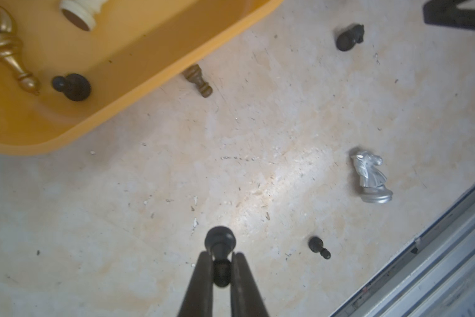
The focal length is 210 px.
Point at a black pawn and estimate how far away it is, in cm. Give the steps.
Pixel: (71, 85)
Edges: (65, 95), (79, 74)
Size in the image = √((79 − 65)² + (95 − 74)²) = 25 px
Real size ≈ 2.0 cm
Depth = focal length × real size / size in the image = 210 × 2.0 / 25 = 16.8 cm
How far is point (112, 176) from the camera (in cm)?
19.2
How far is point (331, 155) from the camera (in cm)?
22.5
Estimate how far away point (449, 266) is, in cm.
26.3
